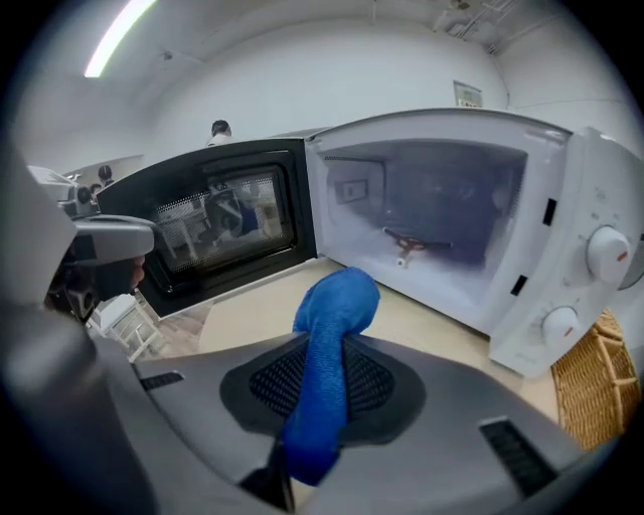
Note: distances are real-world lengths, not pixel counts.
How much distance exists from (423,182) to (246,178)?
0.392 meters

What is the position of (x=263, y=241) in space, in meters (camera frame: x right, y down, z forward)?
(-0.114, -0.031, 0.271)

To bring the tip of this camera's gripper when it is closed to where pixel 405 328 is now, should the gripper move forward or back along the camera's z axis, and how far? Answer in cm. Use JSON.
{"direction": "forward", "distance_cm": 7.7}

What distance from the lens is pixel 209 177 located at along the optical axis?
17.5 cm

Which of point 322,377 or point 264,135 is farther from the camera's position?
point 264,135

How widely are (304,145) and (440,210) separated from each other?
12.88 inches

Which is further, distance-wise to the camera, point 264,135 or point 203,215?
point 264,135

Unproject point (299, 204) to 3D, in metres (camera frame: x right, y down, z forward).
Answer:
(-0.045, -0.098, 0.266)

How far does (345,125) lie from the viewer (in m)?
0.166

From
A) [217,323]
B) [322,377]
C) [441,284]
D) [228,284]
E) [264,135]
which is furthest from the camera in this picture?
[264,135]

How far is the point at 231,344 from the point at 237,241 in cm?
16.7

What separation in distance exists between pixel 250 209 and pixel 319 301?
0.690 feet

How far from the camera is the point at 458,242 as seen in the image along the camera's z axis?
271 millimetres

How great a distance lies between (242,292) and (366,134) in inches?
12.84

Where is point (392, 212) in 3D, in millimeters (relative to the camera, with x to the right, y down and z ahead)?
(200, -133, 411)

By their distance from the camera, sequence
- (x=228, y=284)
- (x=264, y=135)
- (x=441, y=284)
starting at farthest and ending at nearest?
1. (x=264, y=135)
2. (x=228, y=284)
3. (x=441, y=284)

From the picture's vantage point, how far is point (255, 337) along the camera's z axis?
0.189 metres

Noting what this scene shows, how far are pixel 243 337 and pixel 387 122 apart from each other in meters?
0.331

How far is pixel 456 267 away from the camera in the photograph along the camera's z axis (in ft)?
0.726

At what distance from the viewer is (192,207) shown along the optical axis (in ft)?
0.602

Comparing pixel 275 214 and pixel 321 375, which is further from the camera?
pixel 275 214

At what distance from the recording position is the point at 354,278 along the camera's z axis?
0.386 ft

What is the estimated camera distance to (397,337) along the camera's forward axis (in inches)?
6.84

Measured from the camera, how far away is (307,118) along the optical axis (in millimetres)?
1341

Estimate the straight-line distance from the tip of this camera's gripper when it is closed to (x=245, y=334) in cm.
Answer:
15.0

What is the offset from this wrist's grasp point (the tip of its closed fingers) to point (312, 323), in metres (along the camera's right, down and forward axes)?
(-0.002, -0.006, -0.002)

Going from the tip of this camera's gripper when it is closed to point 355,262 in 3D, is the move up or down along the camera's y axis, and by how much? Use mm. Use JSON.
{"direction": "up", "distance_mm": 46}
